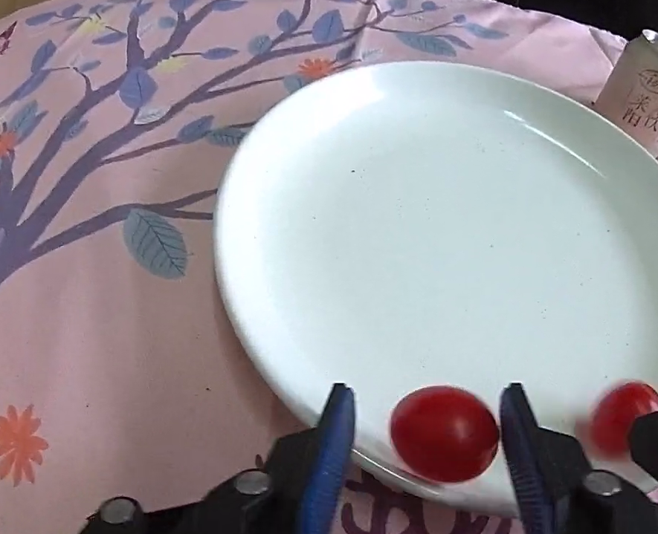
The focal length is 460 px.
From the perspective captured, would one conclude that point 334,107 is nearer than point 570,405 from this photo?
No

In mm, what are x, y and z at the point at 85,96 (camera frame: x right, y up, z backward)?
(-175, 117, -271)

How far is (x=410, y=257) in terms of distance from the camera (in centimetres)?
20.3

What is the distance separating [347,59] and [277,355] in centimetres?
24.1

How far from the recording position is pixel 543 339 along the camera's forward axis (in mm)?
181

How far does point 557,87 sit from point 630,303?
0.702 feet

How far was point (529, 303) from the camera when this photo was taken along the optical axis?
192mm

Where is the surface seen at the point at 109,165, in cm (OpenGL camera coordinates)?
(-12.5, 5.6, -23.2)

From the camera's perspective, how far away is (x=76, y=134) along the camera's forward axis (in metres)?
0.25

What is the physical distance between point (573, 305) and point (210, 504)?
184 millimetres

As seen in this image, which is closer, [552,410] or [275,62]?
[552,410]

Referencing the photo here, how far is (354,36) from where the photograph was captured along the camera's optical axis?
324mm

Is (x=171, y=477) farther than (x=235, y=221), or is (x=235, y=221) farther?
(x=235, y=221)

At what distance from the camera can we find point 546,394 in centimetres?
16.6

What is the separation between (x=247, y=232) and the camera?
180 mm

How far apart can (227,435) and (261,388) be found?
2.2 centimetres

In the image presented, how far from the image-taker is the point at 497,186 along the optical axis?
0.772 ft

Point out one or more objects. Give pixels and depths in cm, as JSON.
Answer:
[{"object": "cherry tomato", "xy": [443, 443], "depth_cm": 10.2}, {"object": "pink tablecloth", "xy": [59, 390], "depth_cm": 16.0}, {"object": "white plate", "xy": [433, 212], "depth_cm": 22.1}]
